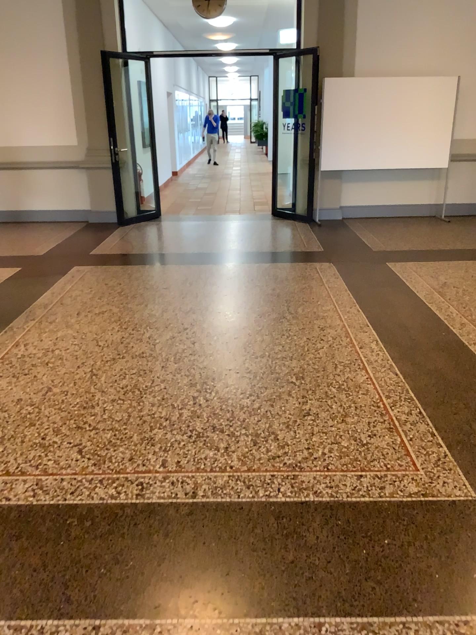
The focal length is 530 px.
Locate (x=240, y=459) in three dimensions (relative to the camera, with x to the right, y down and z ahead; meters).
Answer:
(0.02, 0.68, 2.41)

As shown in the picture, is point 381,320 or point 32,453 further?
point 381,320

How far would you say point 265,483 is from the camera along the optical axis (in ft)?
7.37

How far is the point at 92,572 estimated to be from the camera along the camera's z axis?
182 centimetres

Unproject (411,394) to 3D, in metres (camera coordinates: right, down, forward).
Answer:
(0.97, 0.47, 2.95)

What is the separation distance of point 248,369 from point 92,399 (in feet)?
3.11

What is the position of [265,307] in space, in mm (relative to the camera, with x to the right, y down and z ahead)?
(231, -24, 4316)

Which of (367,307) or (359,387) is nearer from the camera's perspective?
(359,387)

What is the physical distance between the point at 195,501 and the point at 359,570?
0.69m

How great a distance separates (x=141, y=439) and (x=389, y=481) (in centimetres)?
116

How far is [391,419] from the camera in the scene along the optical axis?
271 centimetres

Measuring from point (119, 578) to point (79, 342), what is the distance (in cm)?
215

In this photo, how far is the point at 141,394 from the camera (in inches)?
118

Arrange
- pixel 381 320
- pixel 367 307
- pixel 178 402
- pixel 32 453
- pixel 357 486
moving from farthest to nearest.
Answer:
1. pixel 367 307
2. pixel 381 320
3. pixel 178 402
4. pixel 32 453
5. pixel 357 486

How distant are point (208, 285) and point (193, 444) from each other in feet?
8.19

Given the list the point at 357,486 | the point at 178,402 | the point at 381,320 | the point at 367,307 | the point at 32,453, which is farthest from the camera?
the point at 367,307

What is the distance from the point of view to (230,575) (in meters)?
1.80

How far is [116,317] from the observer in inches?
163

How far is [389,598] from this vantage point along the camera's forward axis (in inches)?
67.0

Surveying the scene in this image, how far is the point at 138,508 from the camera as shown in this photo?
212 cm

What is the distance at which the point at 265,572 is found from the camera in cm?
180

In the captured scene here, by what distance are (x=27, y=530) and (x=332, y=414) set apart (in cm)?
153

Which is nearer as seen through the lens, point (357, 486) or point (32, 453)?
point (357, 486)
